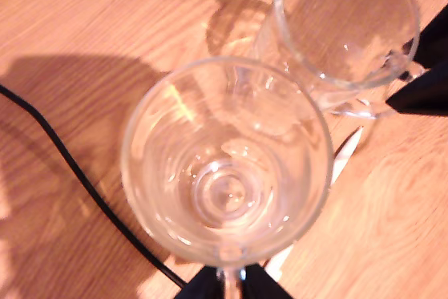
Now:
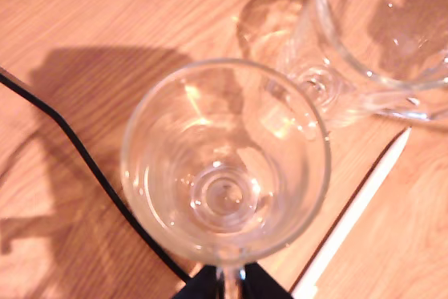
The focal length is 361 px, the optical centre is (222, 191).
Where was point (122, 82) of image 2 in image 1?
[98, 81]
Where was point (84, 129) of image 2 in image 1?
[61, 125]
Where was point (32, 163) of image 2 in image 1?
[9, 158]
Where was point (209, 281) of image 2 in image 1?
on the gripper
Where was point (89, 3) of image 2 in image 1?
[65, 6]
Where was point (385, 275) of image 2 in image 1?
[342, 260]
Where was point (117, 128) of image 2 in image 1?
[93, 125]
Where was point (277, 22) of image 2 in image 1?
[243, 29]
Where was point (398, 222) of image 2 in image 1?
[353, 212]
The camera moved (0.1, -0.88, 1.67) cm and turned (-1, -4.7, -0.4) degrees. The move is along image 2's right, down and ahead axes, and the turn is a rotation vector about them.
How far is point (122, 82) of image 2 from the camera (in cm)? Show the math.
Match in image 1: (98, 81)
Lens distortion: small
With the camera's turn undone = (98, 81) rotated by (1, 4.7, 0.4) degrees = (130, 76)
Disparity in x = 130 - 122 = 8 px, too small to triangulate
Estimated depth ~ 22.2 cm
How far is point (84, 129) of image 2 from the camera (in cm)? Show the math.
Match in image 1: (61, 125)
Lens distortion: small
With the camera's turn undone = (61, 125) rotated by (1, 4.7, 0.4) degrees = (95, 120)
Disparity in x = 95 - 84 = 11 px
Pixels from centre = 95 - 222 = -127 px
Depth = (focal length * move right - pixels from centre * move ahead) / disparity = (361 * 0.1 - (-127) * 1.67) / 11 = (36.1 - (-212.09)) / 11 = 248.19 / 11 = 22.6 cm
